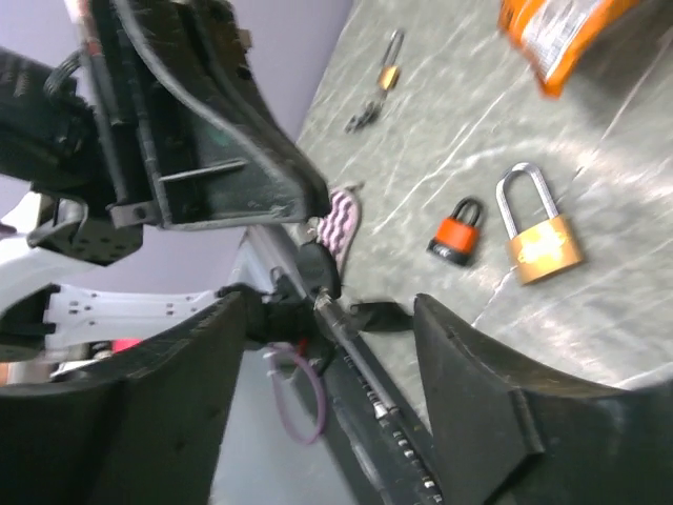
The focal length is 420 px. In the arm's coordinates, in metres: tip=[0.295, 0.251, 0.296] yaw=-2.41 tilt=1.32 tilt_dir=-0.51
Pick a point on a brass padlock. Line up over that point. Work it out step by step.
Brass padlock: pixel (545, 249)
Spot straight below the gripper: (630, 337)
Offset right in the picture ~ -0.047 m
Offset up in the picture ~ 0.076 m
Picture right, in the arm's axes = (cos(yaw), sin(yaw)) = (cos(-2.41), sin(-2.41)) = (-0.744, -0.668)
Picture up, in the arm's axes = (-sin(yaw), cos(yaw)) = (0.668, -0.744)
Move = offset right * picture right + offset up * picture up = -0.047 * (-0.744, -0.668) + 0.076 * (0.668, -0.744) = (0.086, -0.025) m
Goal = tip + move = (0.295, 0.251) + (0.086, -0.025) = (0.381, 0.226) m
Length of the move = sqrt(0.086**2 + (-0.025)**2) = 0.090 m
Lined up already (within 0.02 m)? 0.090 >= 0.02, so no
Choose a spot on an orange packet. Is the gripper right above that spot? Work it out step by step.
Orange packet: pixel (552, 31)
Spot straight below the gripper: (630, 337)
Offset right in the picture ~ 0.012 m (measured in the arm's xy plane; from this camera angle, the point appears left of the landing spot)
Offset up in the picture ~ 0.233 m
Picture right, in the arm's axes = (cos(yaw), sin(yaw)) = (cos(-2.41), sin(-2.41)) = (-0.744, -0.668)
Picture up, in the arm's axes = (-sin(yaw), cos(yaw)) = (0.668, -0.744)
Move = offset right * picture right + offset up * picture up = 0.012 * (-0.744, -0.668) + 0.233 * (0.668, -0.744) = (0.147, -0.181) m
Goal = tip + move = (0.295, 0.251) + (0.147, -0.181) = (0.442, 0.070) m
Length of the move = sqrt(0.147**2 + (-0.181)**2) = 0.233 m
Lined up (within 0.02 m)? 0.233 >= 0.02, so no
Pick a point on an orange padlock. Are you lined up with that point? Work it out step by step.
Orange padlock: pixel (454, 241)
Spot straight below the gripper: (630, 337)
Offset right in the picture ~ -0.137 m
Offset up in the picture ~ 0.105 m
Picture right, in the arm's axes = (cos(yaw), sin(yaw)) = (cos(-2.41), sin(-2.41)) = (-0.744, -0.668)
Picture up, in the arm's axes = (-sin(yaw), cos(yaw)) = (0.668, -0.744)
Move = offset right * picture right + offset up * picture up = -0.137 * (-0.744, -0.668) + 0.105 * (0.668, -0.744) = (0.172, 0.013) m
Goal = tip + move = (0.295, 0.251) + (0.172, 0.013) = (0.467, 0.264) m
Length of the move = sqrt(0.172**2 + 0.013**2) = 0.172 m
Lined up (within 0.02 m)? 0.172 >= 0.02, so no
